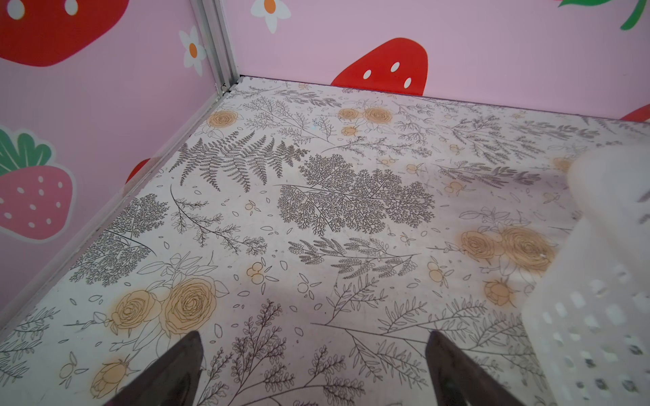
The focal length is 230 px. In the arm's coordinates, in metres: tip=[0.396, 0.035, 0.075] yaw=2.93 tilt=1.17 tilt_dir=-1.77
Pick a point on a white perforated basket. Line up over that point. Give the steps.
White perforated basket: at (581, 350)
Spot straight below the gripper: (316, 371)
Gap right in the image ≈ 0.132 m
Gap up in the image ≈ 0.001 m
Image right, in the arm's axes = (cos(yaw), sin(yaw)) = (cos(2.93), sin(2.93)) = (-0.978, 0.210)
Image up, in the arm's axes = (-sin(yaw), cos(yaw)) = (-0.210, -0.978)
Move = gap right × image right + gap up × image up = 0.132 × (-0.978, 0.210) + 0.001 × (-0.210, -0.978) = (-0.129, 0.027) m
Goal = tip + move = (0.396, 0.035) + (-0.129, 0.027) = (0.267, 0.062) m
Length of the move = √((-0.129)² + 0.027²) = 0.132 m
Lined up before moving (within 0.02 m)? 0.132 ≥ 0.02, so no
